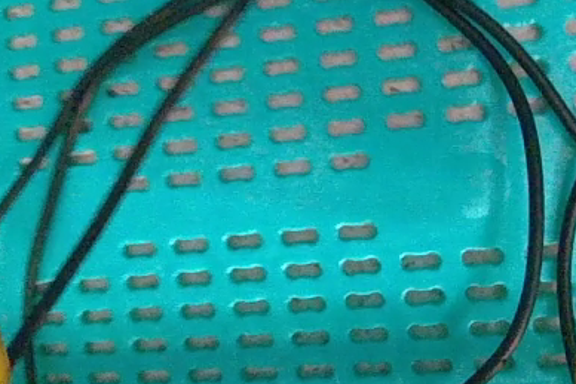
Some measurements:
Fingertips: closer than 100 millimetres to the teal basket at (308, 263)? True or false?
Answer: True.
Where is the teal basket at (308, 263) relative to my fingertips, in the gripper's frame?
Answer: 5 millimetres to the right, 24 millimetres down and 54 millimetres forward.
